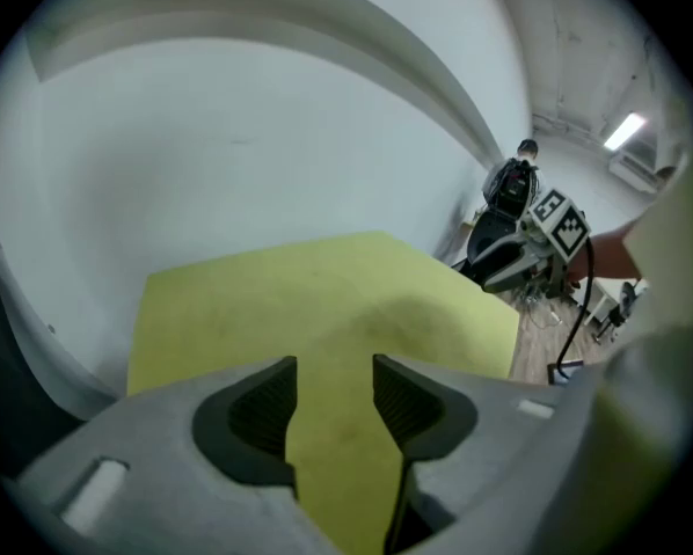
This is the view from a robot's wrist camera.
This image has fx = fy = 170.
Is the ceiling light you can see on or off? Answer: On
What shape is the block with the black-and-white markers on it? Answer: It is shaped like a cube, with flat square faces.
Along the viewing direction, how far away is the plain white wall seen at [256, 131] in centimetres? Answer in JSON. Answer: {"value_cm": 34.3}
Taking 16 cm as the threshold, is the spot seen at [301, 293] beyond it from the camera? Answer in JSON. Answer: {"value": true}
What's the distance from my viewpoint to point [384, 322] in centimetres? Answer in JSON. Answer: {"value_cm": 31.1}
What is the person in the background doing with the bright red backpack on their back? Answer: The backpack on the person's back is black, not bright red.
